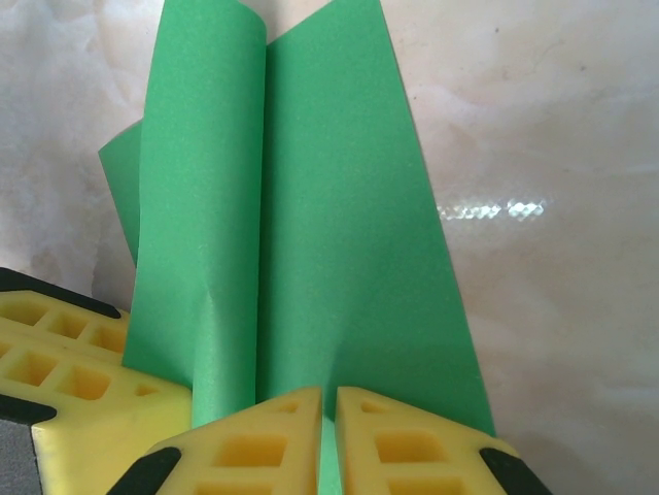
How far from the surface at [221, 212] is the surface at [404, 182]? Roughly is fine.
4 centimetres
More than 10 centimetres between the camera and the folded paper at [340, 258]? (Y/N)
N
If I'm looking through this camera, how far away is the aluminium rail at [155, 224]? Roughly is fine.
Not in the image
Estimate the distance from the camera to the surface at [64, 229]. Roughly is fine.
14 centimetres
